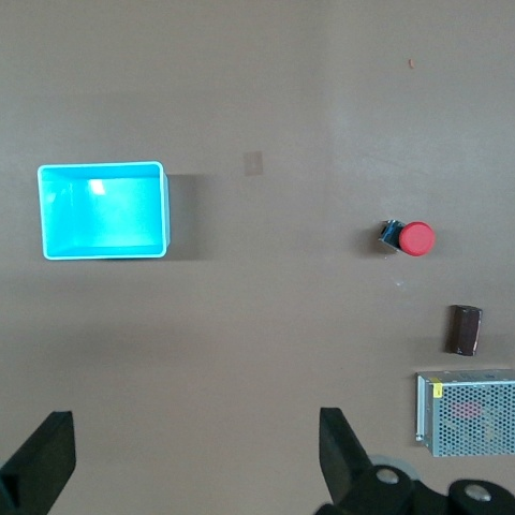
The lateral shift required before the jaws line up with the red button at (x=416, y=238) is 222 mm to the right.
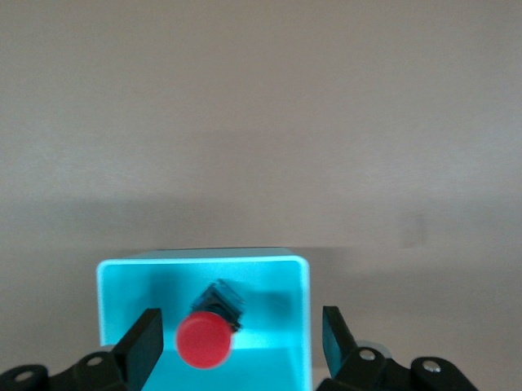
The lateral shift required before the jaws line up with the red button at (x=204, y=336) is 28 mm to the left.
